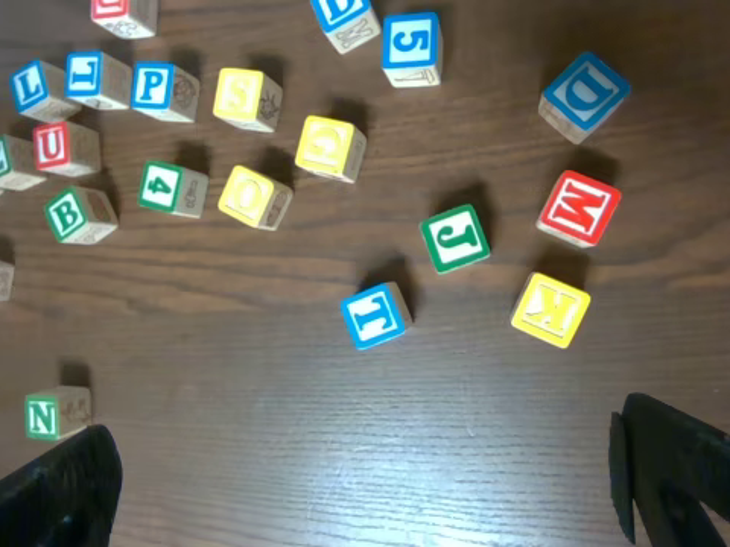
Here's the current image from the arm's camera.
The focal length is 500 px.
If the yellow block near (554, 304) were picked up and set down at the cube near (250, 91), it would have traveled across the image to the left.
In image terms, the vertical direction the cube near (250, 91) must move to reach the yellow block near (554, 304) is down.
